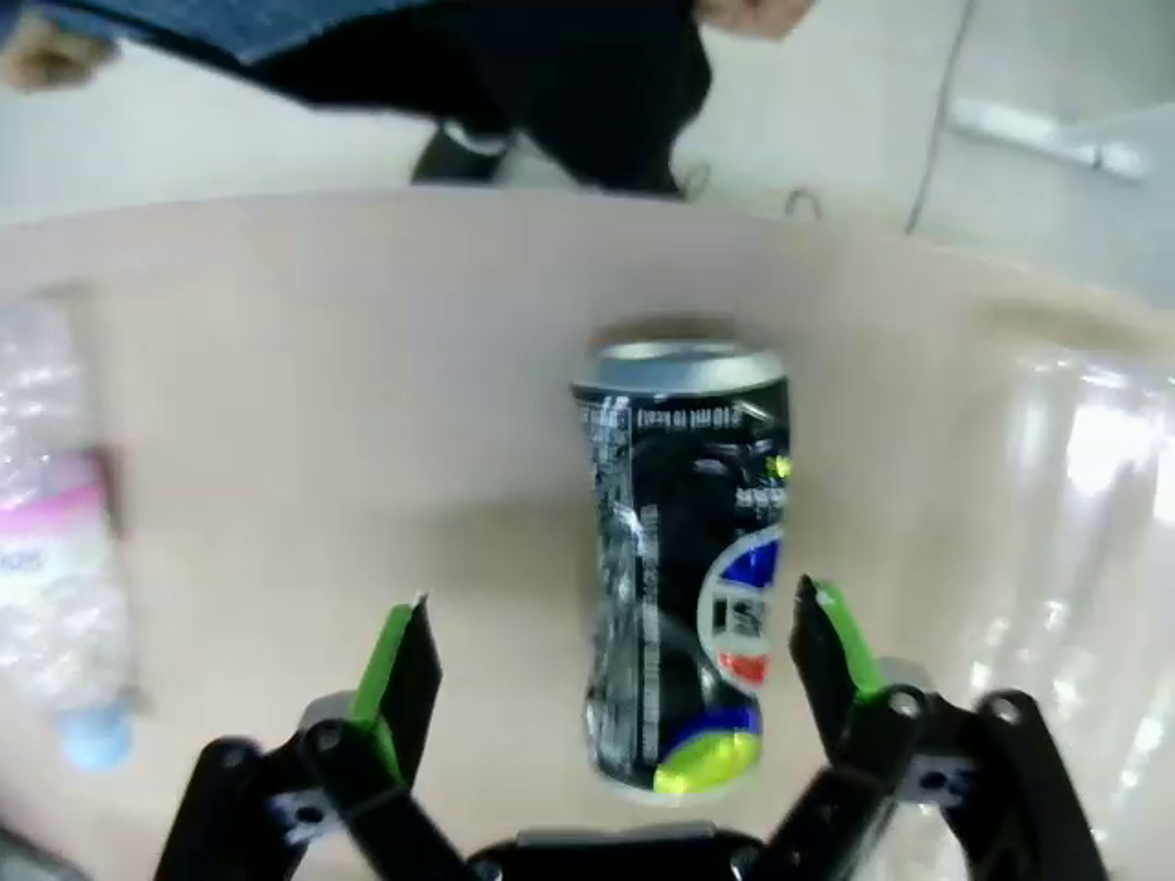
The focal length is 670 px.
Measured side to side, is the can larger than 0.019 m?
(A) No
(B) Yes
Answer: (B) Yes
